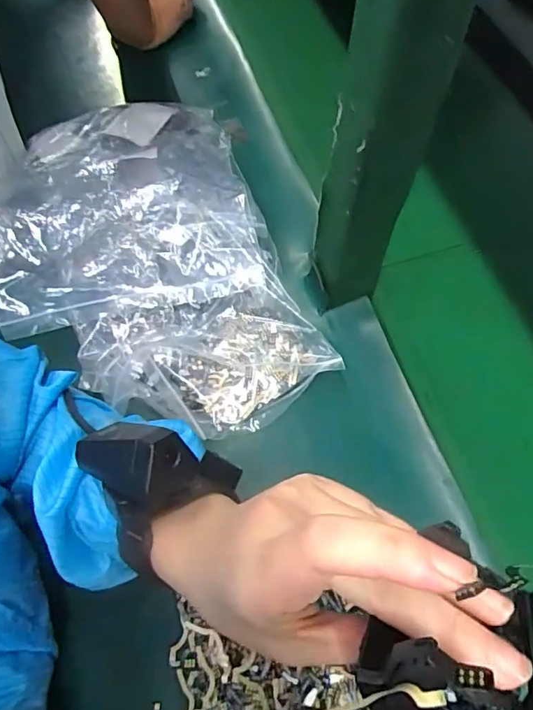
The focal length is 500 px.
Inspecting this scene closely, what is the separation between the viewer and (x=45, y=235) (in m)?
0.434

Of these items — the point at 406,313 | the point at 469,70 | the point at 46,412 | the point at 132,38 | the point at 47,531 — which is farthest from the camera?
the point at 132,38

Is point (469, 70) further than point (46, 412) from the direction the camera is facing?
Yes

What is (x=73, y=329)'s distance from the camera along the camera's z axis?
42.1 centimetres

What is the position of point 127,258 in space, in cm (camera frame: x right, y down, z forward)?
(-12.0, -8.3, 43.1)

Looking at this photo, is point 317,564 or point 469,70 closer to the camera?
point 317,564

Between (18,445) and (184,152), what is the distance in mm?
329

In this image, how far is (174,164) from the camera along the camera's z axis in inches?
18.68

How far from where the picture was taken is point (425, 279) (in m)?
0.497

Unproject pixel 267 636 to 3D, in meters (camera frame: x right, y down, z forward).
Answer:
(0.000, 0.112, 0.201)

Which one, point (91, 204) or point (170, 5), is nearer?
point (91, 204)

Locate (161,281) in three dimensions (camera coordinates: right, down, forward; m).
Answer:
(-0.088, -0.062, 0.420)

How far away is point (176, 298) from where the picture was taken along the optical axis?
42.5 centimetres

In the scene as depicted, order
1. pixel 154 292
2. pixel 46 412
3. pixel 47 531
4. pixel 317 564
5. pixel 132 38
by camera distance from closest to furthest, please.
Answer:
1. pixel 317 564
2. pixel 47 531
3. pixel 46 412
4. pixel 154 292
5. pixel 132 38

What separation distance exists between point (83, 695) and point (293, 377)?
0.274 m

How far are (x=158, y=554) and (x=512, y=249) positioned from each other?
57.5cm

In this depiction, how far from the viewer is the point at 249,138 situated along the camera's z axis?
1.967 feet

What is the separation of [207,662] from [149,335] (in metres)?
0.251

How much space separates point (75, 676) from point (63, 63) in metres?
0.714

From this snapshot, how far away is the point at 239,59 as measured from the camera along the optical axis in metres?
0.620

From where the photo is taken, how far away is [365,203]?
0.370 metres

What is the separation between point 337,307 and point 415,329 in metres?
0.086

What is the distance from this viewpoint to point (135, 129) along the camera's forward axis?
0.524 metres
